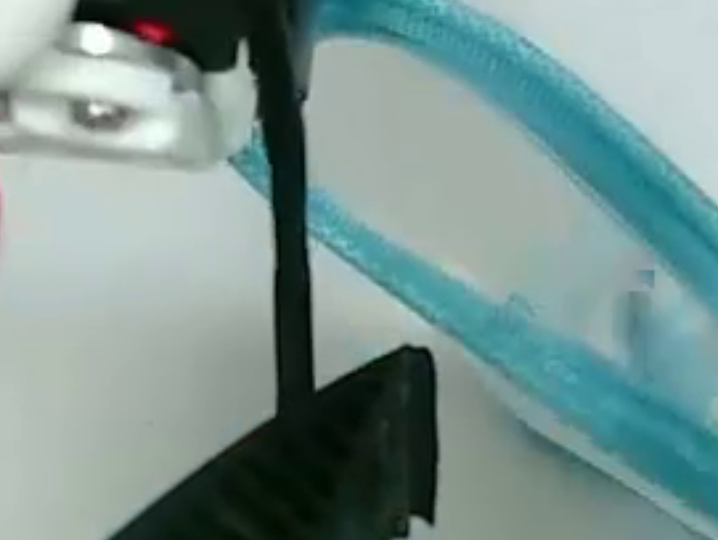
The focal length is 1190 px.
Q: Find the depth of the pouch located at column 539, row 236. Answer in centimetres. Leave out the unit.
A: 37.9
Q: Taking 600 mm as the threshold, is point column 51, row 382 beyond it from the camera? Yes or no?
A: No
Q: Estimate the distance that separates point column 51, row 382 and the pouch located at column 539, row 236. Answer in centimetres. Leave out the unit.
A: 15.6
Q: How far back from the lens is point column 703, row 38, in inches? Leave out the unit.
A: 17.9
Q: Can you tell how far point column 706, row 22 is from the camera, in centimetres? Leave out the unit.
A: 46.1
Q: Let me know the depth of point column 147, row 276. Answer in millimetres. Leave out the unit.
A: 402
